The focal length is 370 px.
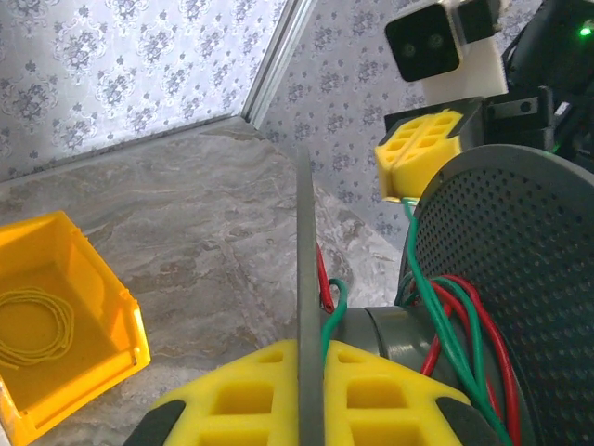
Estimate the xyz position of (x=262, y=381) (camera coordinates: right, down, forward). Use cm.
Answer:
(-0.8, 3.1, 7.2)

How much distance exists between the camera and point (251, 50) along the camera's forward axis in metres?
0.734

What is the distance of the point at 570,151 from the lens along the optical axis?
10.45 inches

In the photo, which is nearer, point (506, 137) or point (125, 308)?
point (506, 137)

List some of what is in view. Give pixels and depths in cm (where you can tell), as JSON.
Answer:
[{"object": "yellow bin", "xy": [122, 321], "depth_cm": 36.4}, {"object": "marbled table", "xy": [205, 205], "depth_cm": 59.4}, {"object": "green cable", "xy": [429, 301]}, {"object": "grey spool", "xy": [506, 280], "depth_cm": 11.1}]

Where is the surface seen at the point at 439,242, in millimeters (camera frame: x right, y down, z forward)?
(59, 8, 155)

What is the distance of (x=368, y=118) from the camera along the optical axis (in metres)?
0.762

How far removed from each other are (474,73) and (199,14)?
0.483 meters

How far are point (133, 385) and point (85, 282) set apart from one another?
0.120 metres

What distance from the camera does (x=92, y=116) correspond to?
52.5 cm

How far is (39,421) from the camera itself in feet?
0.966

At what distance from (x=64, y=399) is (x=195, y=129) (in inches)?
21.11

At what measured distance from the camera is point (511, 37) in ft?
1.926

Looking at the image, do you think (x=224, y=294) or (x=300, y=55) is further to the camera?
(x=300, y=55)

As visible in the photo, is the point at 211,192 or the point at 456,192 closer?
the point at 456,192

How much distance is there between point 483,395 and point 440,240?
2.69 inches

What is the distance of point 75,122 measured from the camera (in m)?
0.509

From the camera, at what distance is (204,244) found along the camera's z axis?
0.541 metres
